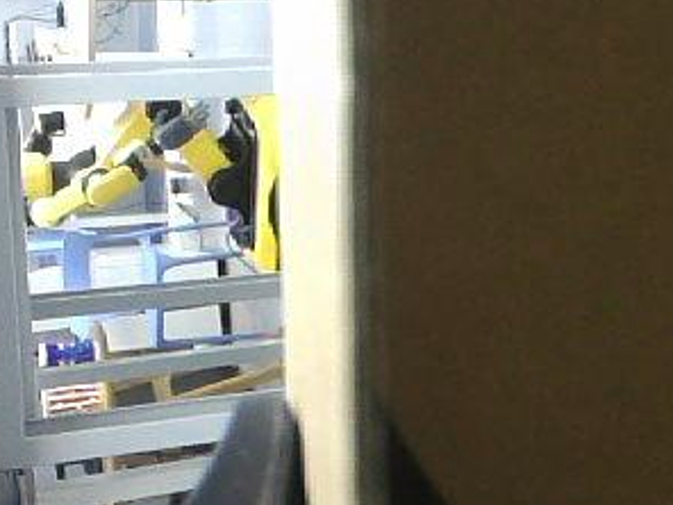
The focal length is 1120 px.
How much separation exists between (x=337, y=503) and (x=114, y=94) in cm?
166.8

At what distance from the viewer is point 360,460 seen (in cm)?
9.1

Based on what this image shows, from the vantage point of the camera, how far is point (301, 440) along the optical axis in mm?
106

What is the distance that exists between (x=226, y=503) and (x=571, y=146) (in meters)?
0.040

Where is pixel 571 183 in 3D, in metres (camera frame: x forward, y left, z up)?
(0.086, -0.018, 0.005)

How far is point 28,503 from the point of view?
2183mm

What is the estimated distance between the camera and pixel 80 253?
468.0 cm

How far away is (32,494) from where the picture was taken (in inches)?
85.30

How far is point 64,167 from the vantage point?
4.191 meters

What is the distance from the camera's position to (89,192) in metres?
3.904

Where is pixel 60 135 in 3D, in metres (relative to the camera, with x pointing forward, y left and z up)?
(4.182, 1.039, 0.441)

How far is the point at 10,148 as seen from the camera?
68.39 inches

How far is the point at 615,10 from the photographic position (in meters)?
0.083

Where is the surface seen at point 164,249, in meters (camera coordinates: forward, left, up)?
(4.702, 0.721, 0.015)
